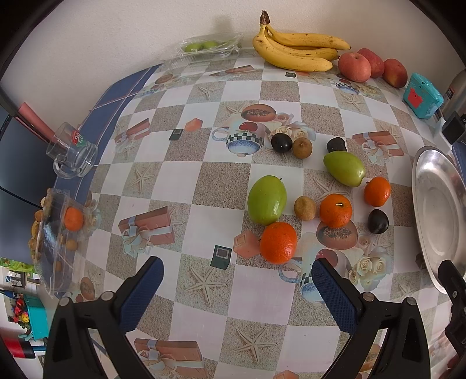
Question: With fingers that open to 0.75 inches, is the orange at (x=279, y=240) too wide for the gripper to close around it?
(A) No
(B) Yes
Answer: (B)

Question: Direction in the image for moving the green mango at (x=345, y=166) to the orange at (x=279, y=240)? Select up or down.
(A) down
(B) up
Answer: (A)

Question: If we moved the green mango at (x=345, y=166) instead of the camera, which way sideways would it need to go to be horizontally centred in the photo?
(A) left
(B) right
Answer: (A)

